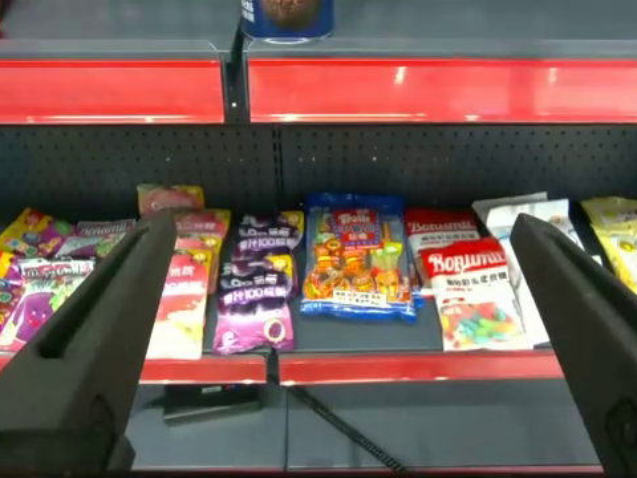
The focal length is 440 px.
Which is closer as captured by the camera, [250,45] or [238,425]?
[250,45]

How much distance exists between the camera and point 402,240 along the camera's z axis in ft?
2.231

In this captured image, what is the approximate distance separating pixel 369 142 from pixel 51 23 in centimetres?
47.4

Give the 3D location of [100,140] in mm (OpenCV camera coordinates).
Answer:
(-344, -156, 684)

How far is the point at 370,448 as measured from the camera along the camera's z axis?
85.2 centimetres

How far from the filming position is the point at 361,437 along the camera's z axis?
86.4cm

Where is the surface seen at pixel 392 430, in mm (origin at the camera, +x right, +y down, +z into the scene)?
(152, 394, 885)

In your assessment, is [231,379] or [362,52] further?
[231,379]

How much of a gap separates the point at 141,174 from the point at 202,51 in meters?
0.495

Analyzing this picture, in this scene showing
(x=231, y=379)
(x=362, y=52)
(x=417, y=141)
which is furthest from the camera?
(x=417, y=141)

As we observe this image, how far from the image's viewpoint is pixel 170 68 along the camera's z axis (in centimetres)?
28.2

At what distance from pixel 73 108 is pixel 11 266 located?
49.4 centimetres

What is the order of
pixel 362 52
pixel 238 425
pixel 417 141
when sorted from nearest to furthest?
pixel 362 52
pixel 417 141
pixel 238 425

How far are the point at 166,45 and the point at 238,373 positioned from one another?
417mm

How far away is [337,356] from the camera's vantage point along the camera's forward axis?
0.577 metres

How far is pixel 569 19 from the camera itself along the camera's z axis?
332 mm

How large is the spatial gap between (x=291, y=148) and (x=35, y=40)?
436 millimetres

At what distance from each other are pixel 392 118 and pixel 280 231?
42.7 cm

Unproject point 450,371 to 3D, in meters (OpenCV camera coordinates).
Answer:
(0.180, 0.180, 0.589)

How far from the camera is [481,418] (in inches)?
36.08

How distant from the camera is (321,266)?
2.094ft

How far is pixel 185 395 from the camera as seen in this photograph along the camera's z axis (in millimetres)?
883

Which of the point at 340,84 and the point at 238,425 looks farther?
the point at 238,425
